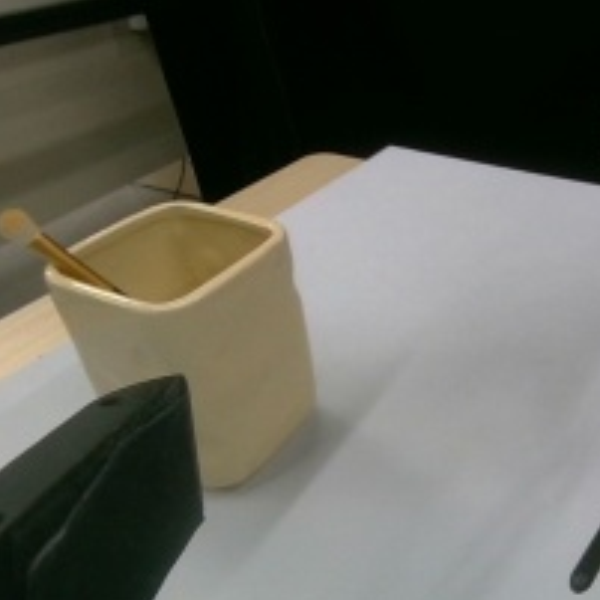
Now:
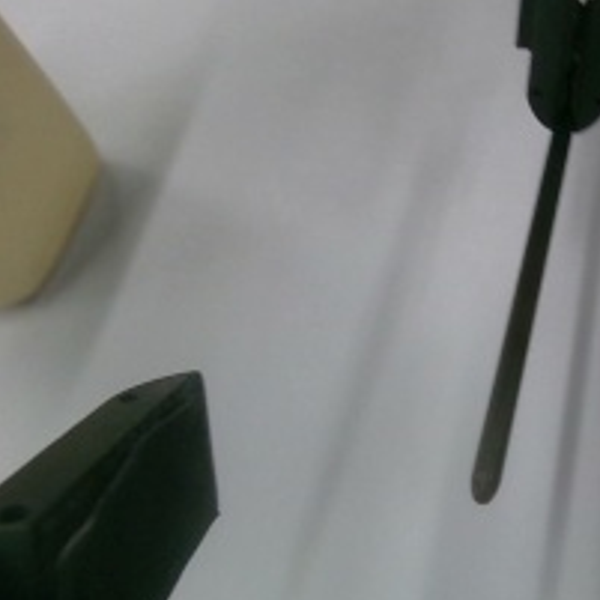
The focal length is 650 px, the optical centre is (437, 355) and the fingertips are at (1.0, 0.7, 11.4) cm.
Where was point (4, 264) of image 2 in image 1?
[235, 454]
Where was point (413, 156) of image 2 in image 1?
[553, 442]
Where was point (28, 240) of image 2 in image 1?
[255, 442]
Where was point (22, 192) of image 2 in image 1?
[267, 409]
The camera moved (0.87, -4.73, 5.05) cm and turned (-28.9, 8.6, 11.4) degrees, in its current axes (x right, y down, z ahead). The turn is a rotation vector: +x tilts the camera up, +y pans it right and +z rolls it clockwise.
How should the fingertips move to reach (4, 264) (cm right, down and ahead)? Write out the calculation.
Match in image 1: (235, 454)
Lens distortion: small
With the camera's turn undone = (235, 454) rotated by (28.9, -8.6, -11.4) degrees = (102, 167)
Parallax in x = 102 - 4 = 98 px
Pixels from centre = 102 - 437 = -335 px
Depth = (focal length · move right - pixels from centre · move ahead) / parallax = (650 · 0.87 - (-335) · 5.05) / 98 = (565.5 - (-1691.75)) / 98 = 2257.25 / 98 = 23.0 cm
Right of the camera ≈ -15.5 cm
Down from the camera ≈ -3.3 cm
Offset = (right, down, depth) - fingertips = (-15.5, -3.3, 23.0) - (1.0, 0.7, 11.4) = (-16.5, -4.0, 11.6) cm
Between the fingers? no
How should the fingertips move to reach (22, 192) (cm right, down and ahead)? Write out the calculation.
Match in image 1: (267, 409)
Lens distortion: small
With the camera's turn undone = (267, 409) rotated by (28.9, -8.6, -11.4) degrees = (118, 109)
Parallax in x = 118 - 22 = 96 px
Pixels from centre = 118 - 437 = -319 px
Depth = (focal length · move right - pixels from centre · move ahead) / parallax = (650 · 0.87 - (-319) · 5.05) / 96 = (565.5 - (-1610.95)) / 96 = 2176.45 / 96 = 22.7 cm
Right of the camera ≈ -14.7 cm
Down from the camera ≈ -5.8 cm
Offset = (right, down, depth) - fingertips = (-14.7, -5.8, 22.7) - (1.0, 0.7, 11.4) = (-15.7, -6.5, 11.3) cm
Between the fingers? no
